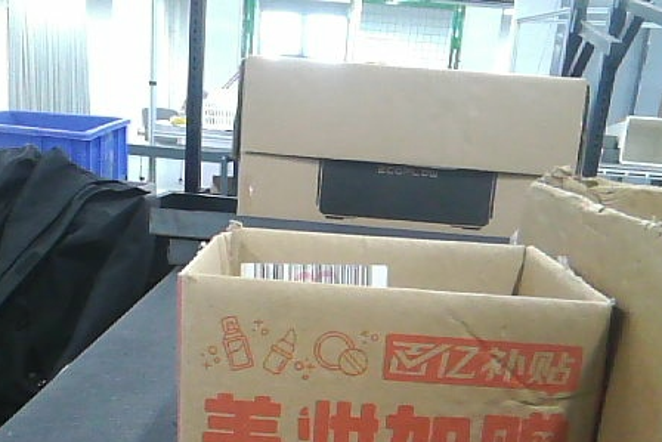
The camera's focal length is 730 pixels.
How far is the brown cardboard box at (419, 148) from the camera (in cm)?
101.3
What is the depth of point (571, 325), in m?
0.32
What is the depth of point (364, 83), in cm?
101.2
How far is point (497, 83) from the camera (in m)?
1.02
